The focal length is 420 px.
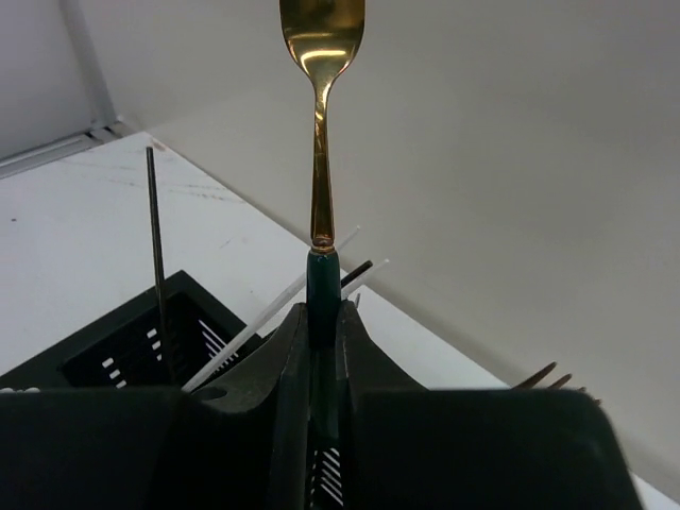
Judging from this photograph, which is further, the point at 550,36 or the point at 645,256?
the point at 645,256

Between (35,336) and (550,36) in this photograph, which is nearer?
(550,36)

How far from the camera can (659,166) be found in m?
0.222

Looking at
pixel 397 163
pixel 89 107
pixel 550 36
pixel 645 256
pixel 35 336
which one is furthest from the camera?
pixel 89 107

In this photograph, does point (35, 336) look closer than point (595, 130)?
No

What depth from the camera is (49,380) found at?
0.685 ft

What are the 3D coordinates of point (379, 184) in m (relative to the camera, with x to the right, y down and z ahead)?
(0.033, -0.064, 0.367)

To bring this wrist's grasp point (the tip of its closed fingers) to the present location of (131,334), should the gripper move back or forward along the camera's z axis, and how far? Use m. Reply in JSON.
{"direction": "forward", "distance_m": 0.093}

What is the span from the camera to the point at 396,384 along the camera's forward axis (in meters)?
0.078

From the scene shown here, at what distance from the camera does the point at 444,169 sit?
31.5cm

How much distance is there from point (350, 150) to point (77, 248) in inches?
12.56

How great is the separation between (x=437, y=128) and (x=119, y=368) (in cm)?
26.0

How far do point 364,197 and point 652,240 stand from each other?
22.1 centimetres

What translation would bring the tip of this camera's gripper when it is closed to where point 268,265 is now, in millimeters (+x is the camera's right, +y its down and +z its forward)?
(-75, -12, 307)

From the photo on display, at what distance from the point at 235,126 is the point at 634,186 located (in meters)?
0.385

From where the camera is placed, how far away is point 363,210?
0.398 meters

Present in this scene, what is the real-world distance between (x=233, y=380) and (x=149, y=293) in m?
0.197

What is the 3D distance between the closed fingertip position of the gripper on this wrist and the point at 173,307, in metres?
0.145

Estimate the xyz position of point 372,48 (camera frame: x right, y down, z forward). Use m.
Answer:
(0.022, -0.152, 0.303)

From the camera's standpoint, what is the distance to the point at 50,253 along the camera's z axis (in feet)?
1.458

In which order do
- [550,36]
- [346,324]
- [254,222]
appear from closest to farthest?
[346,324]
[550,36]
[254,222]

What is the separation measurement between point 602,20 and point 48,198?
0.579m

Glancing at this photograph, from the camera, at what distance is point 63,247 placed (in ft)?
1.483

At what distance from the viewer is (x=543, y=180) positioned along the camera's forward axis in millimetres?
268

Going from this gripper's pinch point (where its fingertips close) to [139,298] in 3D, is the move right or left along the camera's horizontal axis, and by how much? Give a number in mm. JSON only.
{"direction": "left", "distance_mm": 117}

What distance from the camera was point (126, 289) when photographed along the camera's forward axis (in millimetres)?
418

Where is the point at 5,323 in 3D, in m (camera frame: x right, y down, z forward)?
(-0.307, 0.060, 0.379)
